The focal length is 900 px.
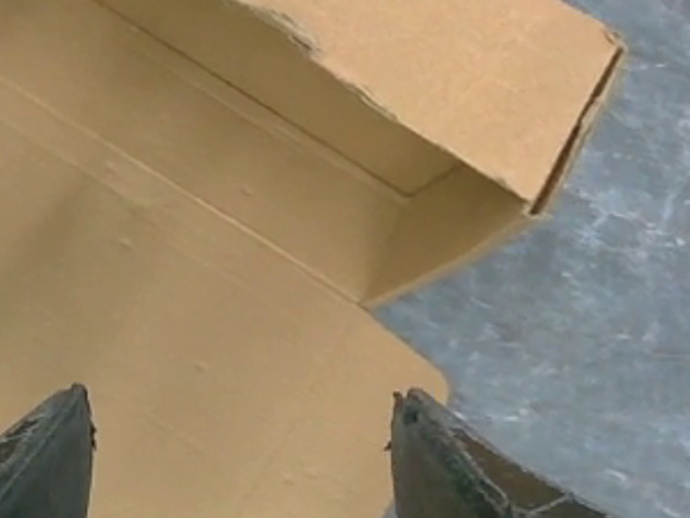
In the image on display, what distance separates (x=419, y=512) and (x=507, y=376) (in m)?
0.33

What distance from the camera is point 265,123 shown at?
0.44 meters

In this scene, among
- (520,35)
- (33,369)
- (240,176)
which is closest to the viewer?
(520,35)

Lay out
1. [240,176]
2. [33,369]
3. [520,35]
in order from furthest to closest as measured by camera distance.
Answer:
1. [240,176]
2. [33,369]
3. [520,35]

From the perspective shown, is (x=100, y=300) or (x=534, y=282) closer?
(x=100, y=300)

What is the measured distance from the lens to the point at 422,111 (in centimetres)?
25.8

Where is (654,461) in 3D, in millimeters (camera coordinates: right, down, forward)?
(150, 100, 451)

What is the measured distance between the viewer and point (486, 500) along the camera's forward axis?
0.318 feet

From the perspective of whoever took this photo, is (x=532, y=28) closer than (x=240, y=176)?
Yes

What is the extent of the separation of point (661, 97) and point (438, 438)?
41.6 cm

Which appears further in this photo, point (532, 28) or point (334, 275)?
point (334, 275)

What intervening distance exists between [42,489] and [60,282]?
1.007 ft

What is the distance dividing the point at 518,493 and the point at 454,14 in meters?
0.19

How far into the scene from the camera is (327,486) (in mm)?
408

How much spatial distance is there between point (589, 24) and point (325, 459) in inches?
8.84

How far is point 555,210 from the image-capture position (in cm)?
46.5

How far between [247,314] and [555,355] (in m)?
0.15

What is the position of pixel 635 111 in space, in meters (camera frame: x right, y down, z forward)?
(0.149, -0.075, 0.487)

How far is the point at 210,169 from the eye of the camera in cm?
42.4

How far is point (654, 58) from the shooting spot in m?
0.50

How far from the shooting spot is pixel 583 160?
0.47m

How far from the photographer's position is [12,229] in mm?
395

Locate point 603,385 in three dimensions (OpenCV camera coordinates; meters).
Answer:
(0.126, 0.063, 0.453)
